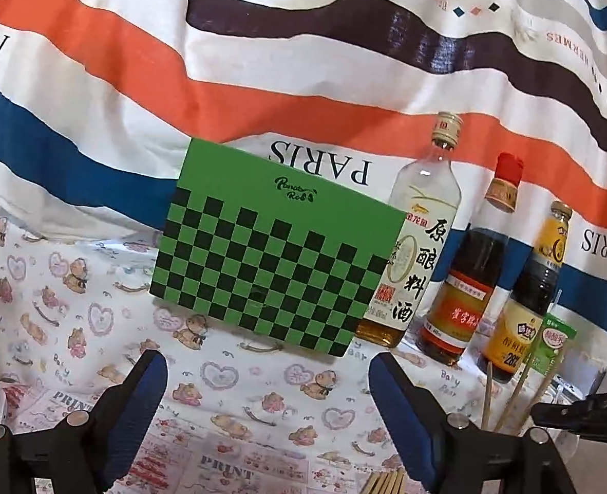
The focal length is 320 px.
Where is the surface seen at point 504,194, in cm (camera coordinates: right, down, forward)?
(23.0, -6.3, 30.4)

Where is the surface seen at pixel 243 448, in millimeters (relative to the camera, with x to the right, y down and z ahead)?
(-57, 209, 276)

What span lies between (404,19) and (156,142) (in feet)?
0.968

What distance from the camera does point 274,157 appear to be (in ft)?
1.169

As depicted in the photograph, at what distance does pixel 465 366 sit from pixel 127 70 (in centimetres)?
49.4

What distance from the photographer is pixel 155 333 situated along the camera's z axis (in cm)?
25.9

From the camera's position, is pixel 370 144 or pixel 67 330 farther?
pixel 370 144

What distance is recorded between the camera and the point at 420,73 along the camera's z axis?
0.334m

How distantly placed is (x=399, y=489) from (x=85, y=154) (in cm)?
49.4

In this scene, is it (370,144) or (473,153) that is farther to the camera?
(370,144)

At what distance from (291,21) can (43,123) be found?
270mm

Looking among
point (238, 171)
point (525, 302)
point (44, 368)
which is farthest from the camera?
point (525, 302)

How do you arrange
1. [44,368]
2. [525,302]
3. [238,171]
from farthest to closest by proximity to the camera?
[525,302], [44,368], [238,171]

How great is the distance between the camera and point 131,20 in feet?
0.670

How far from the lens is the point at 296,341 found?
250 millimetres

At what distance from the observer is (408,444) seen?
3.01 inches

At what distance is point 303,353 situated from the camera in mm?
273

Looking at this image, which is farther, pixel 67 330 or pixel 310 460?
pixel 310 460

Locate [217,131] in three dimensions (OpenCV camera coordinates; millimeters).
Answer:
(-81, -114, 287)

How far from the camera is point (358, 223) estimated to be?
0.233 m

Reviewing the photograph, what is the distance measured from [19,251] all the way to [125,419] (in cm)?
30.6

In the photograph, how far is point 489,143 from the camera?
1.025ft

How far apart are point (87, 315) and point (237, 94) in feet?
0.860
